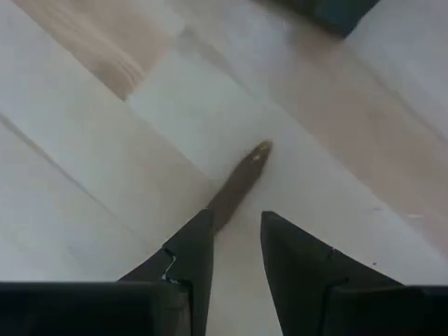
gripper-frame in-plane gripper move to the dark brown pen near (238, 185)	right by 0.002 metres / up by 0.003 metres
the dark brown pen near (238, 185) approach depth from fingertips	0.026 metres
